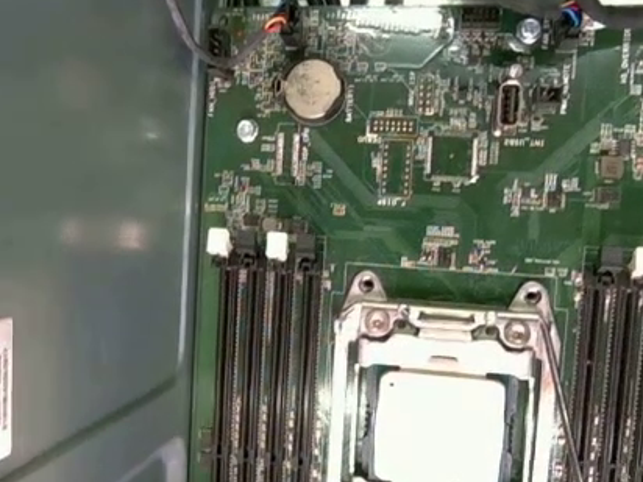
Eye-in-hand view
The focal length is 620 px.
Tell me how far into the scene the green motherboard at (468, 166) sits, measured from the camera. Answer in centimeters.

21.0 centimeters

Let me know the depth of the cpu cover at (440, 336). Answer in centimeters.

20.6 centimeters

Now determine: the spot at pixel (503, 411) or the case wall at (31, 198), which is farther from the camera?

the spot at pixel (503, 411)

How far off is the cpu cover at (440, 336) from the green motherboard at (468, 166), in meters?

0.058 meters

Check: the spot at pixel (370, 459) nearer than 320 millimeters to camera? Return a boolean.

true

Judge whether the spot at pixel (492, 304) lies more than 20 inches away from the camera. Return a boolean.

false

